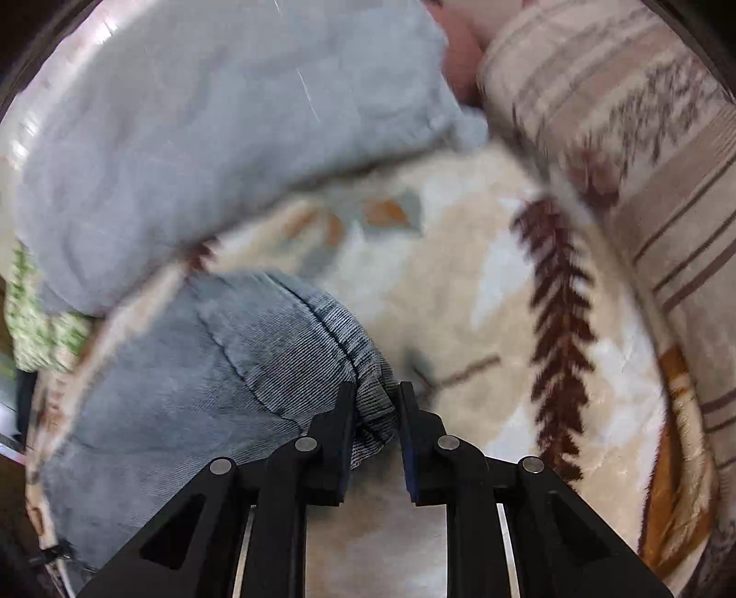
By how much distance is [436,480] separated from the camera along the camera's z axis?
6.5 centimetres

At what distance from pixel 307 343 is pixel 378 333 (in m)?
0.050

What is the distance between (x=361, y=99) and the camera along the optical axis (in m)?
0.184

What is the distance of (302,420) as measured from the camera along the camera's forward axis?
12.7 cm

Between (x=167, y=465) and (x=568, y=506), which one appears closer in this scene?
(x=568, y=506)

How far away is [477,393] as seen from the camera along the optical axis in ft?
0.450

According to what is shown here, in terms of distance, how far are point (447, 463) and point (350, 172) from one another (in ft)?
0.775

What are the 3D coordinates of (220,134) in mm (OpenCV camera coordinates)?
(-130, -154, 180)

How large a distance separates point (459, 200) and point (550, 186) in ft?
0.279

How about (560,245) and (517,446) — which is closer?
(517,446)

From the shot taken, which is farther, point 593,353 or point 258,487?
point 593,353

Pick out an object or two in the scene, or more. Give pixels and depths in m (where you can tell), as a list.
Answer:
- grey pillow (207, 129): 0.174 m
- striped beige cushion (644, 138)

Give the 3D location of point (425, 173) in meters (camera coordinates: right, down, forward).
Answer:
(0.048, -0.129, 0.234)

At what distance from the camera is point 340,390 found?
0.344 ft

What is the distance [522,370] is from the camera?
13.5cm

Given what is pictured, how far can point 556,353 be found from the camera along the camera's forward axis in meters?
0.132

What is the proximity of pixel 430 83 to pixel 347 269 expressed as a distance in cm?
18.6

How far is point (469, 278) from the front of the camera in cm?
17.1
